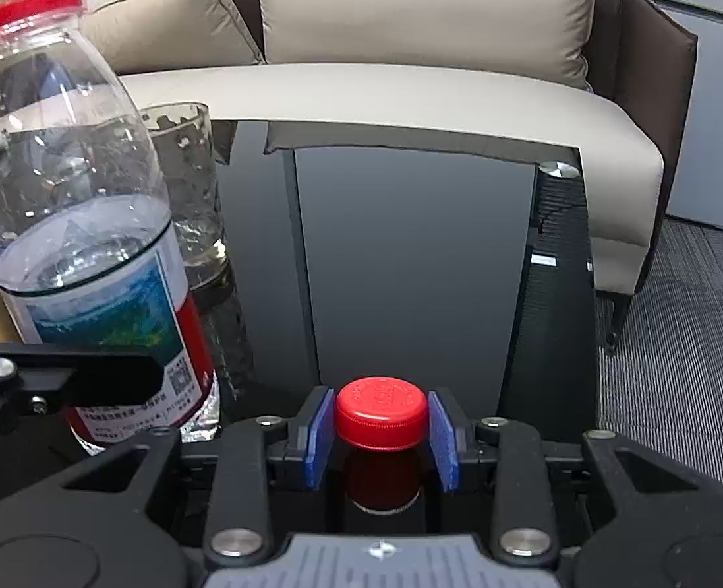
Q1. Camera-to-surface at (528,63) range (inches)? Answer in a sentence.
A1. The surface at (528,63) has a depth from the camera of 41.7 inches.

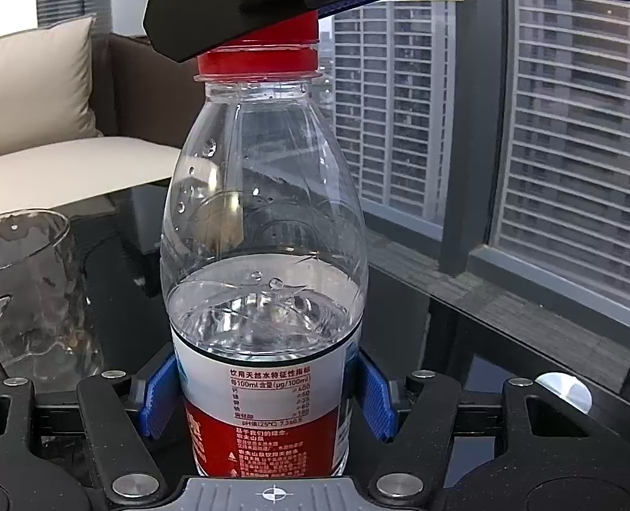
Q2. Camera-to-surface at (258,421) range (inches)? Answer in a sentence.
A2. The surface at (258,421) has a depth from the camera of 4.6 inches.

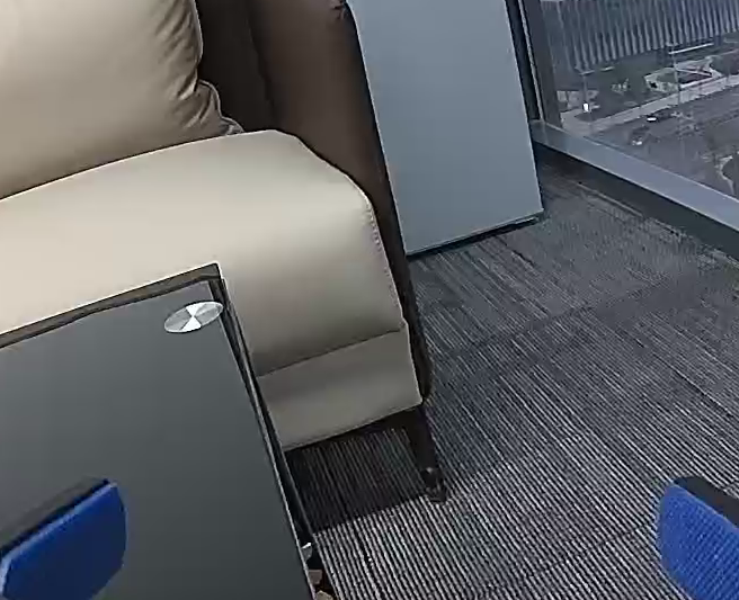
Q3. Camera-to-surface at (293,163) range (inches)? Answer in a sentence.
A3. The surface at (293,163) has a depth from the camera of 39.1 inches.

